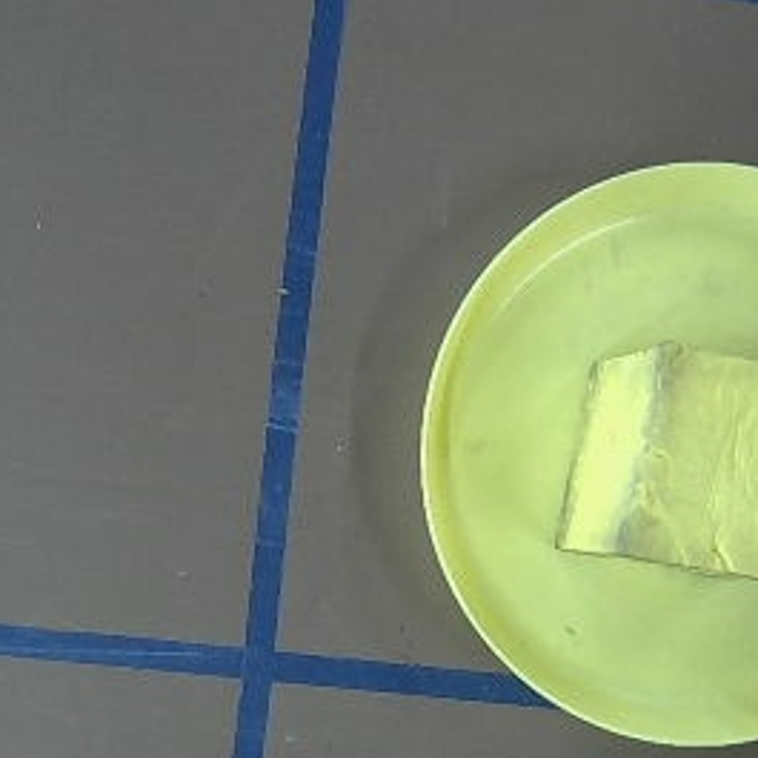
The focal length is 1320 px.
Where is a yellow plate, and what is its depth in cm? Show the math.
Pixel: (710, 256)
Endpoints: (699, 164), (699, 742)
Size in pixels = 742 - 164 = 578 px
Real size ≈ 18.4 cm
Depth = focal length * real size / size in pixels = 1320 * 18.4 / 578 = 42.0 cm
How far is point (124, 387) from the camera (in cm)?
41.8
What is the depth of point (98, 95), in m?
0.414
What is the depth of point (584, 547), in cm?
40.2
